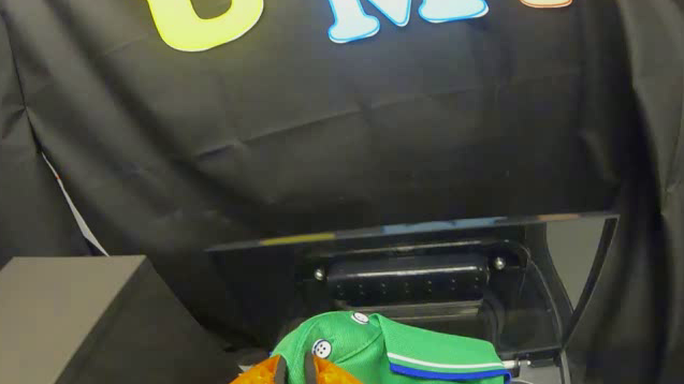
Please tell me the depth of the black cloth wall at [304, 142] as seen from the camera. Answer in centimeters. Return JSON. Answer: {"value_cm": 80.9}
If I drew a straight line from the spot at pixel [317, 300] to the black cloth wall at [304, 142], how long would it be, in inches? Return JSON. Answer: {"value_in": 21.8}
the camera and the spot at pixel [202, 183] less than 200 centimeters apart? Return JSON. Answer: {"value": true}
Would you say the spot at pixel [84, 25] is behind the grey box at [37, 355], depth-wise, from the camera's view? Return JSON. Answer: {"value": true}
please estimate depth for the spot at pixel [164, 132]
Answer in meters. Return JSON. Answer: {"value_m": 0.814}
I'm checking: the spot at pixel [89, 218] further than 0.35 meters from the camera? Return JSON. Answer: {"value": true}
